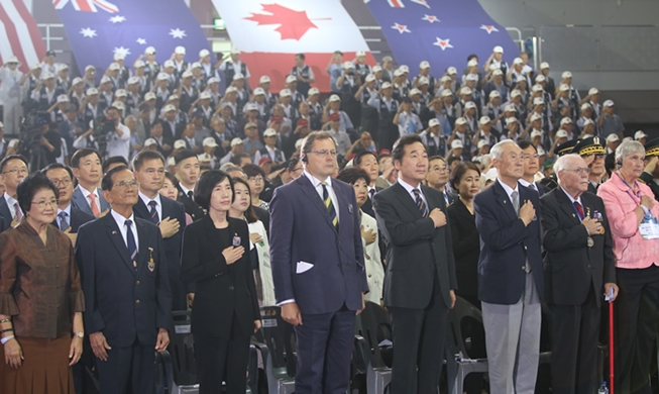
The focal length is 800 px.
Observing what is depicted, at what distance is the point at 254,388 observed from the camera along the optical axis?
445 centimetres

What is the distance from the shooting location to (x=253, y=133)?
38.0 ft

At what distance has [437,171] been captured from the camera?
6297 mm

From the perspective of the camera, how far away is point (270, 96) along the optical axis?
14055 mm

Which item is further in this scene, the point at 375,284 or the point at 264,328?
the point at 375,284

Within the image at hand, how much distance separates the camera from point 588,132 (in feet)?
46.1

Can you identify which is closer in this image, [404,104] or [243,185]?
[243,185]

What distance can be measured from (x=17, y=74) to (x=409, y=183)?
34.4ft

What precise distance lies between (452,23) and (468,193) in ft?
39.8

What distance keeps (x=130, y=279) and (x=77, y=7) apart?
1195 centimetres

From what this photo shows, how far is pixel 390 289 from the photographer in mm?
4449

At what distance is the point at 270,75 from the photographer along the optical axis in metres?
15.3

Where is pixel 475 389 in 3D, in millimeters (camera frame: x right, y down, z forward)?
(912, 1198, 4953)

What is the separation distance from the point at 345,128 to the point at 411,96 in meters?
1.71

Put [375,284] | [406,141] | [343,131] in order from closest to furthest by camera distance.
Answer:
[406,141], [375,284], [343,131]

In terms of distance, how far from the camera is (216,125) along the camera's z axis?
1187 centimetres

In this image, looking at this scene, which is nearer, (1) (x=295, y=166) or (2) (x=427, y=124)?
(1) (x=295, y=166)

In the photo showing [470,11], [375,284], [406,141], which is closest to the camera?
[406,141]

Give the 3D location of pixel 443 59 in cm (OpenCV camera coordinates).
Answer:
(233, -281, 1623)

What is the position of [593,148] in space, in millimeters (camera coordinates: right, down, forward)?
(2041, -378, 6137)

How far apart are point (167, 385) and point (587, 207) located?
2.77 m

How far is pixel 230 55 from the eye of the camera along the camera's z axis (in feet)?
48.3

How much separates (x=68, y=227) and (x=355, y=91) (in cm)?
970
